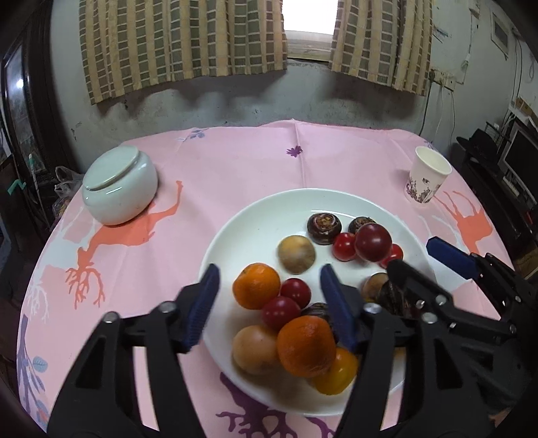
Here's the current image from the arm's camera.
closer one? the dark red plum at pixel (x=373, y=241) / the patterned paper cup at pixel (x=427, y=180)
dark red plum
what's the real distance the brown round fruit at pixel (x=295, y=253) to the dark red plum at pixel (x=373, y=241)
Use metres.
0.080
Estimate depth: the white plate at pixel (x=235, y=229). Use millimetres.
229
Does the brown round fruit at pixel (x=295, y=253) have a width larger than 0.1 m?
nope
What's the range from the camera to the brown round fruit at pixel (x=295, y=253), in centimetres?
20.8
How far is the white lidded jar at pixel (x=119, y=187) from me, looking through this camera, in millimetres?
231
